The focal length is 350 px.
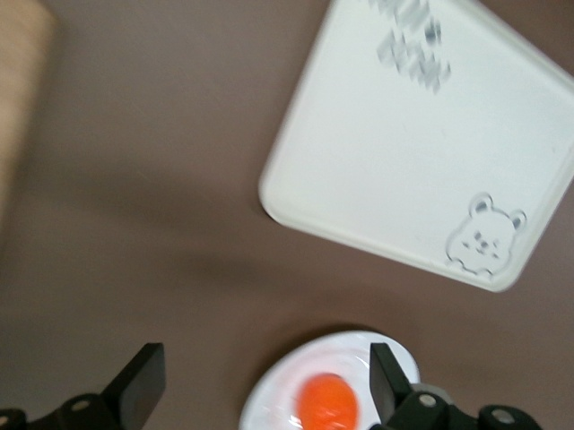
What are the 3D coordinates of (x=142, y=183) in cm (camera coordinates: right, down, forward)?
(-12.9, -3.1, 30.3)

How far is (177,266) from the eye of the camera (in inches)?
13.20

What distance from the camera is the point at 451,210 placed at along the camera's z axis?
16.18 inches

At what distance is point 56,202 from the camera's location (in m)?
0.29

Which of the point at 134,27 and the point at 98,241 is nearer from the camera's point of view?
the point at 134,27

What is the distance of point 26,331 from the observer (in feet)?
1.02

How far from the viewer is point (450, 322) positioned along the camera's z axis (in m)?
0.47

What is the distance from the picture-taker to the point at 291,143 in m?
0.33

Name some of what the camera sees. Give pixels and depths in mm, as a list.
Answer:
- plate (268, 398): 396 mm

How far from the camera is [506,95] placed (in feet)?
1.26

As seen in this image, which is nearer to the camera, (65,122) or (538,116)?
(65,122)

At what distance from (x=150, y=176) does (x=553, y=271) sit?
560mm

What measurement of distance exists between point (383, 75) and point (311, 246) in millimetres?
186

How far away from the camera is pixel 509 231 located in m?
0.45

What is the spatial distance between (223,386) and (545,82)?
507 mm

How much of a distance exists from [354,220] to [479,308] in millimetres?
253

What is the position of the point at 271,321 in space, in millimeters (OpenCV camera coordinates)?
(-21, 114, 387)

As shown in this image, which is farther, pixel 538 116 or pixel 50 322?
pixel 538 116
